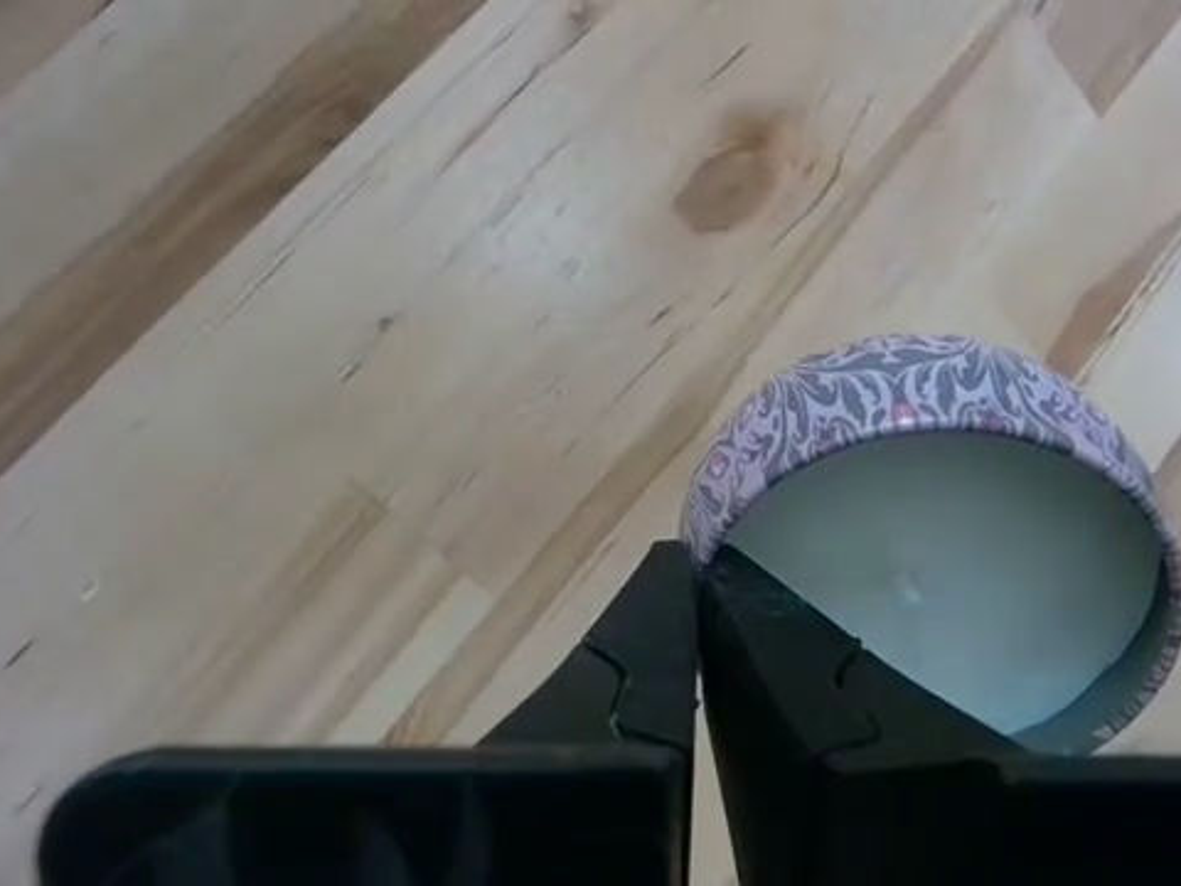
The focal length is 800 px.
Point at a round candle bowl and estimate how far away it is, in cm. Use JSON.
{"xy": [923, 481], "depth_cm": 10.5}
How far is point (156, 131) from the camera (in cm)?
14.9
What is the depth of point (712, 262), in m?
0.189
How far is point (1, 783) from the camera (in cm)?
14.8
